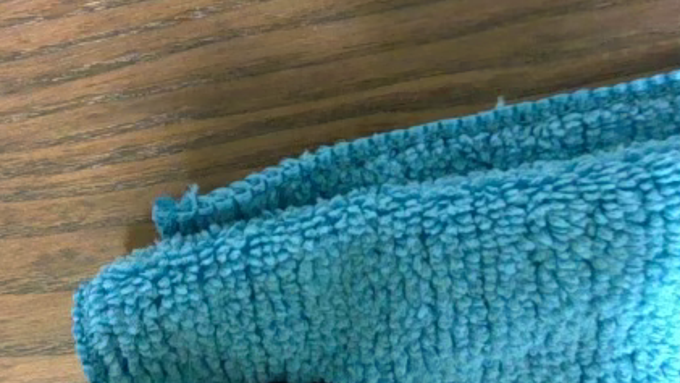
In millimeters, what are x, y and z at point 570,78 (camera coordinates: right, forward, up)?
(39, 93, 19)

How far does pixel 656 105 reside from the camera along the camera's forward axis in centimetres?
8.9

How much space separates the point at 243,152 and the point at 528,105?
4.9cm

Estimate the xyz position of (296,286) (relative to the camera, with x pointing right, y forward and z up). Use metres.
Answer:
(-0.007, 0.082, -0.015)

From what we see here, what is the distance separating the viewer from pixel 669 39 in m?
0.09

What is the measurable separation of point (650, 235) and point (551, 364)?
0.03 meters

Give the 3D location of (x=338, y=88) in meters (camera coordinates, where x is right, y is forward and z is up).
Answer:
(-0.001, 0.094, 0.018)

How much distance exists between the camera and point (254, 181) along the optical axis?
0.09 metres

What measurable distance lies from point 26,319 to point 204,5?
69 millimetres

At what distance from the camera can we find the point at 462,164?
3.51 inches

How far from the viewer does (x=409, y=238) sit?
82mm

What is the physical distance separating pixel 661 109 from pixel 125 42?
9.2 centimetres

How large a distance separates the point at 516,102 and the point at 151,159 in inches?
2.58

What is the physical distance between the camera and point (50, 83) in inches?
3.78

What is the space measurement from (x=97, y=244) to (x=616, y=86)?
0.312ft

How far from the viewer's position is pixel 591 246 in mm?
82

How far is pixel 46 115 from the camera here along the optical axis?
0.10 m

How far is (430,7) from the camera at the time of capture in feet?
0.31
